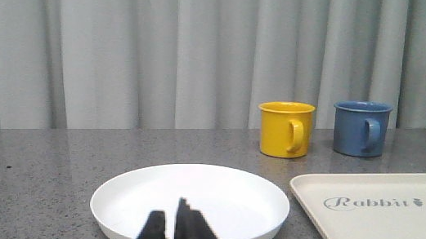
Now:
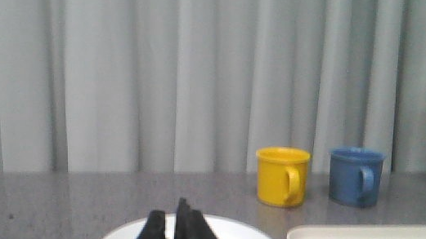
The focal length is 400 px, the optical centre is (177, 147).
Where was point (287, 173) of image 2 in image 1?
[291, 124]
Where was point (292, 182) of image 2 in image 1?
[296, 132]
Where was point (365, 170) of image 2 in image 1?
[370, 121]
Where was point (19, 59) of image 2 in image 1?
[13, 9]
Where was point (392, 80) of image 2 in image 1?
[400, 31]
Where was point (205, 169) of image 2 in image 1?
[206, 125]
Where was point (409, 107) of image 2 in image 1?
[417, 60]
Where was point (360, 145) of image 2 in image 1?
[366, 101]
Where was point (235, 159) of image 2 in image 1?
[237, 115]
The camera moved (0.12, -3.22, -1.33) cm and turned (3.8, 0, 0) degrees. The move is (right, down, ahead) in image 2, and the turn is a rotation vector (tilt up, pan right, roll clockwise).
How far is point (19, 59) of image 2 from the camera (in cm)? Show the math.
Same point in image 1: (13, 9)
Lens distortion: small
With the camera's turn undone = (13, 9) rotated by (-3.8, 0, 0) degrees = (16, 38)
Disparity in y = 38 − 59 = -21 px
Pixels from centre = 38 − 147 = -109 px
Depth = (focal length × move down − pixels from centre × move ahead) ÷ disparity = (400 × (-3.22) − (-109) × (-1.33)) ÷ (-21) = (-1288 − 144.97) ÷ (-21) = -1432.97 ÷ (-21) = 68.2 cm
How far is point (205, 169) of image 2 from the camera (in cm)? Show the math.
Same point in image 1: (206, 125)
Lens distortion: small
With the camera's turn undone = (206, 125) rotated by (-3.8, 0, 0) degrees = (206, 152)
Disparity in y = 152 − 169 = -17 px
Pixels from centre = 152 − 147 = 5 px
Depth = (focal length × move down − pixels from centre × move ahead) ÷ disparity = (400 × (-3.22) − 5 × (-1.33)) ÷ (-17) = (-1288 − (-6.65)) ÷ (-17) = -1281.35 ÷ (-17) = 75.4 cm
